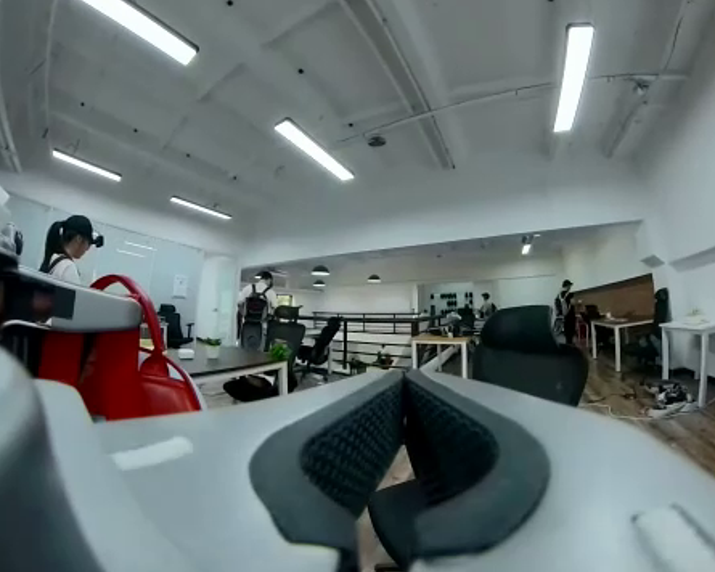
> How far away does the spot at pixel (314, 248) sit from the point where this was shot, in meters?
About 5.011 meters
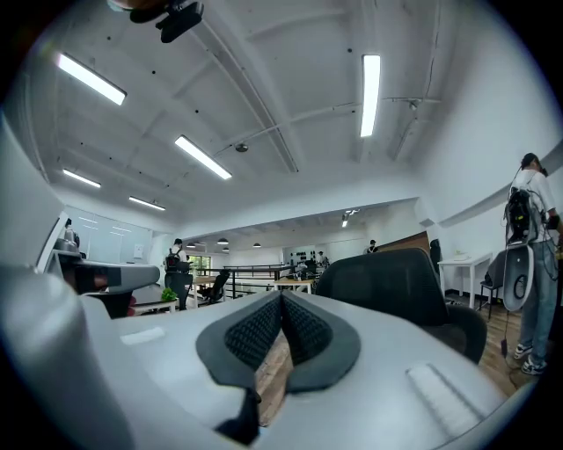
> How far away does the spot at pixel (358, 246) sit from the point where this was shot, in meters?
About 4.472 meters
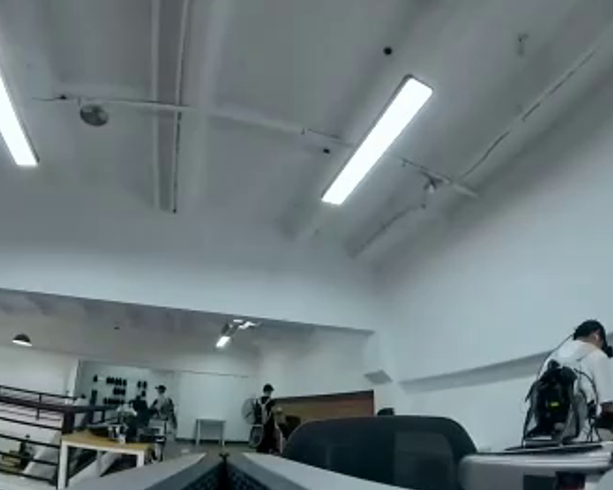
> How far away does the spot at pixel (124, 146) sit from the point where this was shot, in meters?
About 2.643 meters
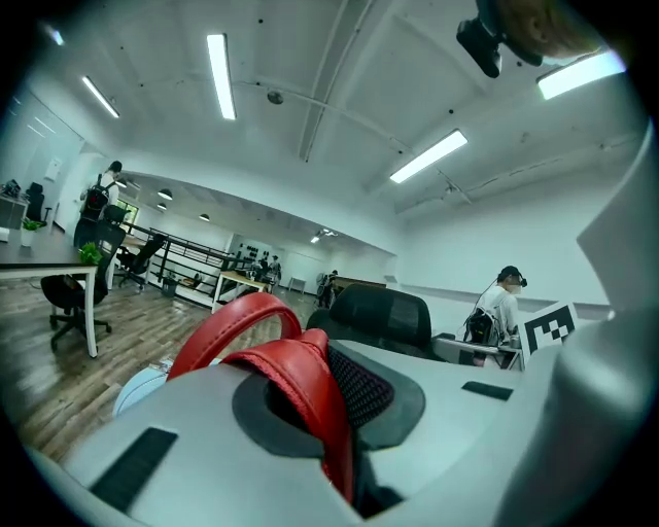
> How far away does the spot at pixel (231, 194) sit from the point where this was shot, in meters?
About 2.618 meters
